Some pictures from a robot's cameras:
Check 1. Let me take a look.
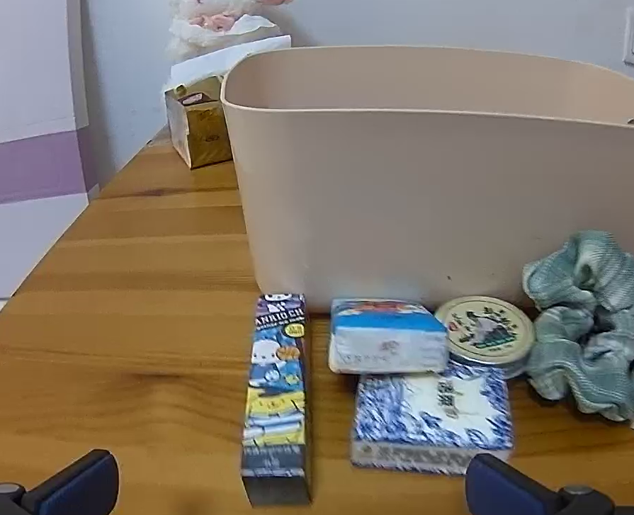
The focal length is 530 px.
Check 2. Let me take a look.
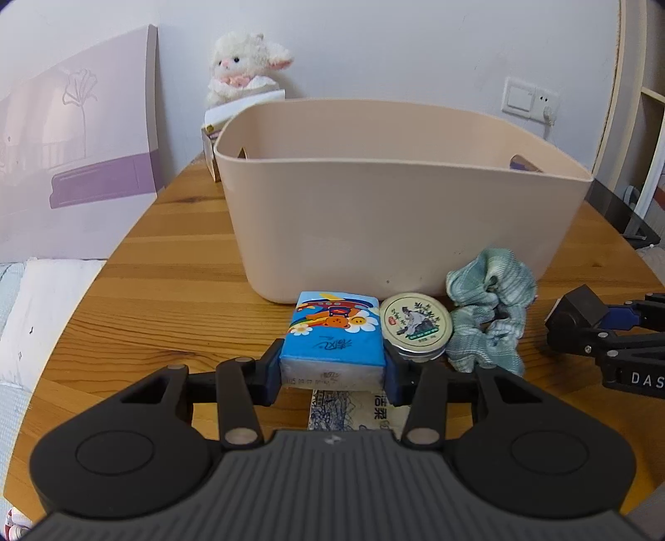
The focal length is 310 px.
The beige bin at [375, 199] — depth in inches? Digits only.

6.4

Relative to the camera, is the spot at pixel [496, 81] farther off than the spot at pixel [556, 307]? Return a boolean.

true

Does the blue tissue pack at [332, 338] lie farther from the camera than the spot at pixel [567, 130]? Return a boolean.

false

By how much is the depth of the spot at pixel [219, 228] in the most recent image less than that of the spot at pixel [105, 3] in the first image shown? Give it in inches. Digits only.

13.7

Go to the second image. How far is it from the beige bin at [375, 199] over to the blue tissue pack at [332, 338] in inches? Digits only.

3.0

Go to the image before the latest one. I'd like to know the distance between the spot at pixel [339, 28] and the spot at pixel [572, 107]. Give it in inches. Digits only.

15.3

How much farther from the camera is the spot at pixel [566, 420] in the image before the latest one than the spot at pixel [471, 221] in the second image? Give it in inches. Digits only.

1.7

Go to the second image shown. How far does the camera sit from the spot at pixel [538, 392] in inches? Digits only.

2.8

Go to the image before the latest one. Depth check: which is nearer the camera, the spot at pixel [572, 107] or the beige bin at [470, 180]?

beige bin at [470, 180]

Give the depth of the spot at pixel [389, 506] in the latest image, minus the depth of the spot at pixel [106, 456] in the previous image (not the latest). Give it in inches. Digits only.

-3.3

